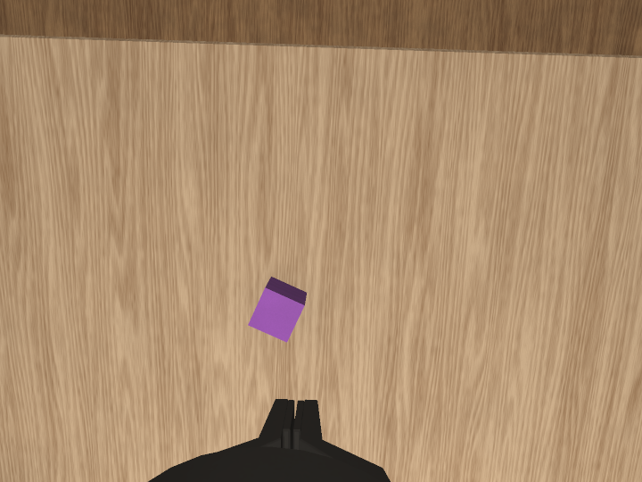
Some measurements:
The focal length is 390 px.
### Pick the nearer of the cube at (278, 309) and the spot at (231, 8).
the cube at (278, 309)

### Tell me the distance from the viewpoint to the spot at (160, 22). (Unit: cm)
87 cm

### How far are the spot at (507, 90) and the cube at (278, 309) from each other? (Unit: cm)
19 cm

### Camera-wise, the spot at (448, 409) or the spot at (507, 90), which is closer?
the spot at (507, 90)

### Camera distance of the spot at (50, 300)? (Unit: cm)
26 cm

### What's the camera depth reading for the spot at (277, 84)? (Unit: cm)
24 cm

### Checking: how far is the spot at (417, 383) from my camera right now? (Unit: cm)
27 cm

